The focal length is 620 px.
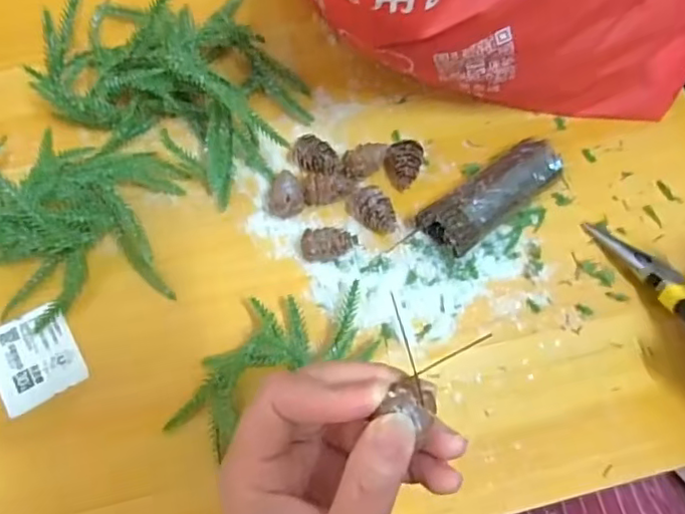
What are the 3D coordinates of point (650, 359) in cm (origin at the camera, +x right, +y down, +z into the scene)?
(19.0, 6.3, 38.2)

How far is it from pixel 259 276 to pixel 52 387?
13.9 cm

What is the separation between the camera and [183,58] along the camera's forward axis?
0.406 m

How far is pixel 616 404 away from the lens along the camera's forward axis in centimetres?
37.0

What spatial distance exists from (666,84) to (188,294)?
1.247 feet

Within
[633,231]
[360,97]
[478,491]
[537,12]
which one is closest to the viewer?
[478,491]

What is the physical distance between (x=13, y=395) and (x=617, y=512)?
371mm

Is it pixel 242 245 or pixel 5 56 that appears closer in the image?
pixel 242 245

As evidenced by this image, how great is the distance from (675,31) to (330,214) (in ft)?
0.917

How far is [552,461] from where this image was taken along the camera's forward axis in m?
0.354

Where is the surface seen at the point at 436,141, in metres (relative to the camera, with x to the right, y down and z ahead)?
(0.069, -0.086, 0.458)

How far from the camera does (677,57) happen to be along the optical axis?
1.500ft

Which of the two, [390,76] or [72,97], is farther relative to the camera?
[390,76]

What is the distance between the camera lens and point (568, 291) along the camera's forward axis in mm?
402

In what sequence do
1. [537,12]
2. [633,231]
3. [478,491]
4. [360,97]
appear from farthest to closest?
[360,97], [633,231], [537,12], [478,491]

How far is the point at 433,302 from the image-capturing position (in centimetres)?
39.1

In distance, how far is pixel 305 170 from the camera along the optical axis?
0.434m

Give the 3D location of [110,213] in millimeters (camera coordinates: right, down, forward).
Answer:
(-148, -28, 395)

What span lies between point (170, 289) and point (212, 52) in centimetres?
20.2

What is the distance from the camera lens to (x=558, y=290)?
0.403m

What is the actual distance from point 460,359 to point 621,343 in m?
0.103

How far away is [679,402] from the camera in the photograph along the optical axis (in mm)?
368

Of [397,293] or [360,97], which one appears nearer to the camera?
[397,293]
